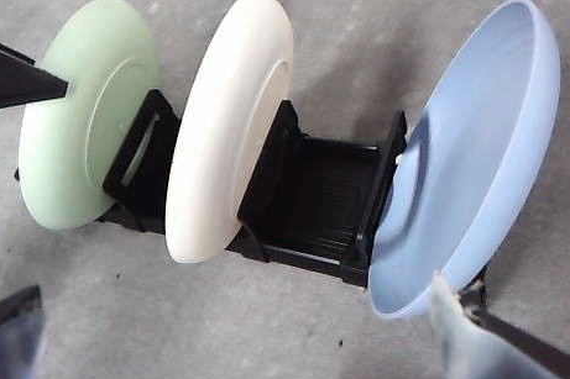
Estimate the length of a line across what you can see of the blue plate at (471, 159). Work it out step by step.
Actual span ~ 16.7 cm
Opposite edges: (394, 316), (543, 16)
Span in the image = sqrt((543 - 394)**2 + (316 - 16)**2) = 335 px
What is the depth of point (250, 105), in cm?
33.3
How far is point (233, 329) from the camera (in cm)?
44.4
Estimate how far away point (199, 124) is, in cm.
30.9
